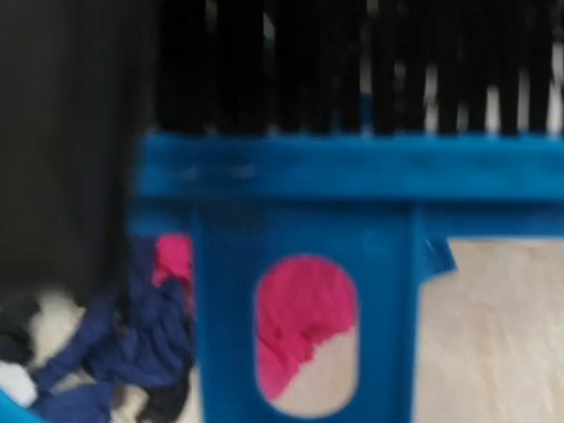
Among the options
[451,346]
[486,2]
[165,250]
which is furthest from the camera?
[451,346]

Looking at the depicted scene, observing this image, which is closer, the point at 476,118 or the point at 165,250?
the point at 476,118

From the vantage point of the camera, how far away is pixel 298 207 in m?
0.072

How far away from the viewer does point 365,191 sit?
68 mm

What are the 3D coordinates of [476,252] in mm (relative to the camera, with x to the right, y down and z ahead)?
(118, 25, 409)

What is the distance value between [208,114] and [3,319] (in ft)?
0.793

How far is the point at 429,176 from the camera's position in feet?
0.221

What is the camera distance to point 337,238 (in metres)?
0.072

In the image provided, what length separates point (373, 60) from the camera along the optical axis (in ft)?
0.218

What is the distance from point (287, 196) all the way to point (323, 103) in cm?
1.0

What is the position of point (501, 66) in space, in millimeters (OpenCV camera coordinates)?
(22, -14, 66)

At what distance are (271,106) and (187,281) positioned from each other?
0.807 feet

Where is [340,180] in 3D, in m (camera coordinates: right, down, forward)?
(0.006, -0.003, 0.068)

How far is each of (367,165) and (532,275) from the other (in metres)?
0.387

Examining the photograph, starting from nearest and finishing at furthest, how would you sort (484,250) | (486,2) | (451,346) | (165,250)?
(486,2) → (165,250) → (451,346) → (484,250)

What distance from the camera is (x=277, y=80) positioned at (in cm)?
6.8

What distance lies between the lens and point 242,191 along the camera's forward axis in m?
0.070

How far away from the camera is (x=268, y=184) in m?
0.069

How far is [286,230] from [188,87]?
0.71 inches

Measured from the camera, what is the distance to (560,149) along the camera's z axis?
0.214 feet

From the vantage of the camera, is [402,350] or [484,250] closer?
[402,350]

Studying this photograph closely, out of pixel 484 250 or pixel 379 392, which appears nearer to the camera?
pixel 379 392

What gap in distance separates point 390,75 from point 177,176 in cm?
2.4
